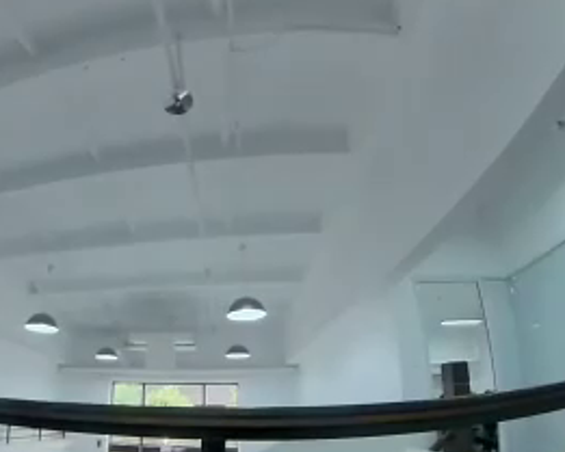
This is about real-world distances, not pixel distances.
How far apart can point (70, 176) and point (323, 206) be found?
3682 mm

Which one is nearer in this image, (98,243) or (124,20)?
(124,20)

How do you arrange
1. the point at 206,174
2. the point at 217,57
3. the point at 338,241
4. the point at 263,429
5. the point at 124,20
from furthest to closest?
the point at 338,241 > the point at 206,174 > the point at 217,57 > the point at 124,20 > the point at 263,429

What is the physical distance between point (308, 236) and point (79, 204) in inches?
145.98

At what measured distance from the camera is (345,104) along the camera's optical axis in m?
3.851

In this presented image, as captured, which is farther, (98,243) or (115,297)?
(115,297)

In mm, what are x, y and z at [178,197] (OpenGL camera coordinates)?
(-1438, 443, -4628)

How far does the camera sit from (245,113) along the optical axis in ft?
12.249

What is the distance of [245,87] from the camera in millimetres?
3460

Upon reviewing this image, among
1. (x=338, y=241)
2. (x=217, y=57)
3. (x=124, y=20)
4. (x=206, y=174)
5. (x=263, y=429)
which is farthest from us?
(x=338, y=241)

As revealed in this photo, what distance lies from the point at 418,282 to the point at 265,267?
9.705 ft

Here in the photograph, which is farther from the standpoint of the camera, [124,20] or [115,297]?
[115,297]

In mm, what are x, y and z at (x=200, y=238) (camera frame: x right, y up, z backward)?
(-1315, -185, -5336)

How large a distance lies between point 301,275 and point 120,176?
13.712 feet

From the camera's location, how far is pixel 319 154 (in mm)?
4421

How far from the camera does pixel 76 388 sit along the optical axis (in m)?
5.267

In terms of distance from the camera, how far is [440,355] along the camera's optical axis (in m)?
5.406

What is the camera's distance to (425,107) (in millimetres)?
3190

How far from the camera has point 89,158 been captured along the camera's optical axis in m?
3.741

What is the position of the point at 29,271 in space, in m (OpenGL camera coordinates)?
(-4.725, -0.643, -4.958)

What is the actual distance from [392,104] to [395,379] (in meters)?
3.044

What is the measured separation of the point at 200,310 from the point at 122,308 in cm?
173.1

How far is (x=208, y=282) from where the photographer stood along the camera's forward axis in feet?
20.262
